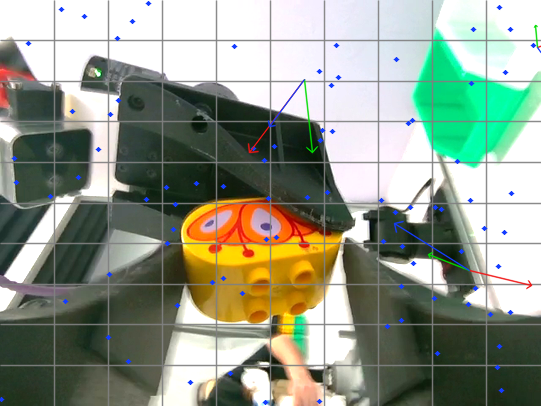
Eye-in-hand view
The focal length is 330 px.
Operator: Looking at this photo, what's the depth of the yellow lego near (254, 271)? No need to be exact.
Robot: About 4 in from the camera.
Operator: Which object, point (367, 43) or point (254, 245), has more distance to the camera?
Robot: Point (367, 43) is the more distant one.
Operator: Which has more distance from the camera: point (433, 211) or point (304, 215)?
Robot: I think point (433, 211).
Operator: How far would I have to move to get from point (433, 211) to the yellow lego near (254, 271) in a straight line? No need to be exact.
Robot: 23 in
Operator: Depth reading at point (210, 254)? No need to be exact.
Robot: Looks like 4 in.
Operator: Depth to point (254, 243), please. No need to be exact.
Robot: 5 in, roughly.
